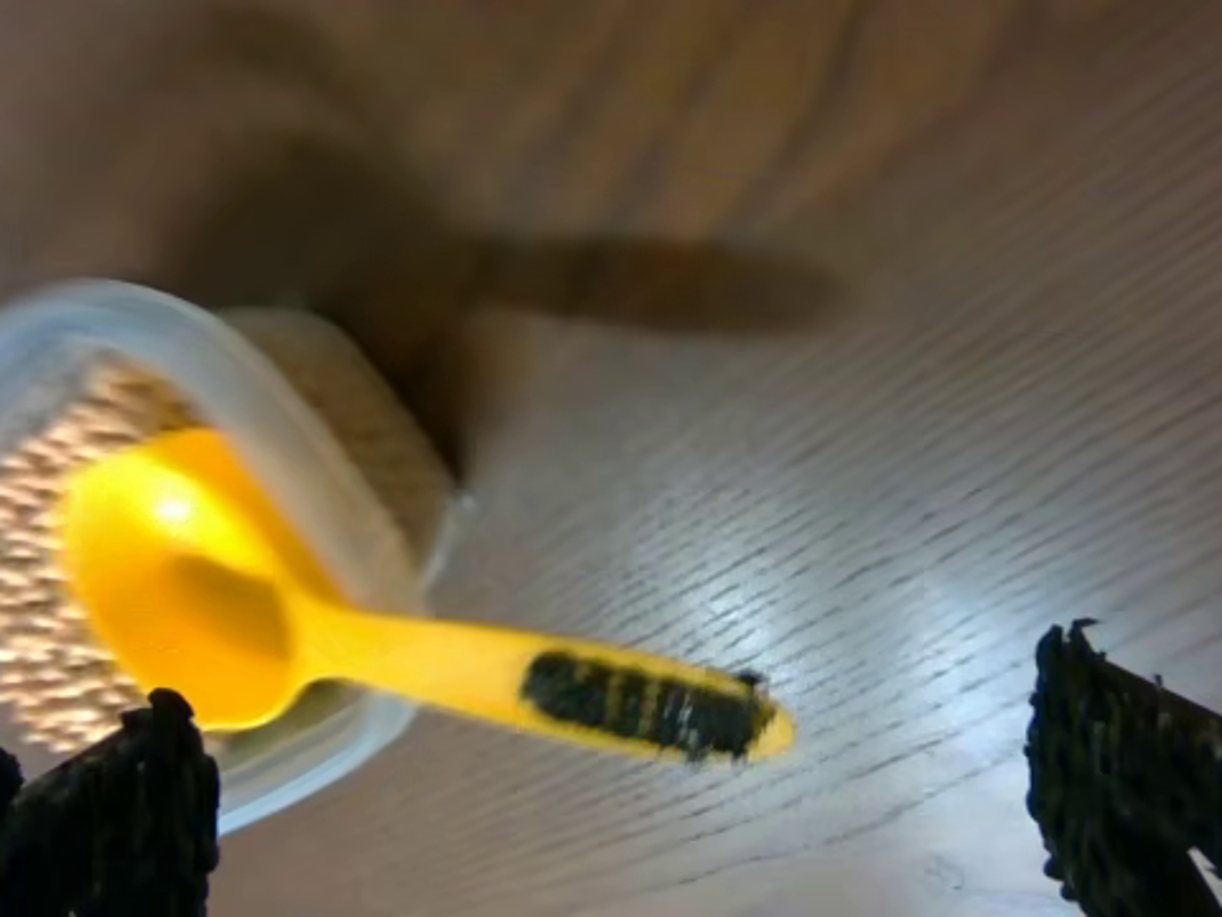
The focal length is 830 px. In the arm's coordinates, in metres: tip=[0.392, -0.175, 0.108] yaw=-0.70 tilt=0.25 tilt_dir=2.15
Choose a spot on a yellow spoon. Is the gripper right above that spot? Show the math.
Yellow spoon: at (222, 622)
Spot straight below the gripper: (711, 428)
Gap right in the picture ~ -0.096 m
Gap up in the picture ~ -0.031 m
Picture right, in the arm's axes = (cos(yaw), sin(yaw)) = (cos(-0.70), sin(-0.70)) = (0.765, -0.644)
Picture up, in the arm's axes = (-sin(yaw), cos(yaw)) = (0.644, 0.765)
Move = gap right * picture right + gap up * picture up = -0.096 * (0.765, -0.644) + (-0.031) * (0.644, 0.765) = (-0.093, 0.038) m
New position = tip + move = (0.392, -0.175) + (-0.093, 0.038) = (0.299, -0.137) m
Distance to move = sqrt((-0.093)**2 + 0.038**2) = 0.100 m
Lined up (within 0.02 m)? 0.100 >= 0.02, so no
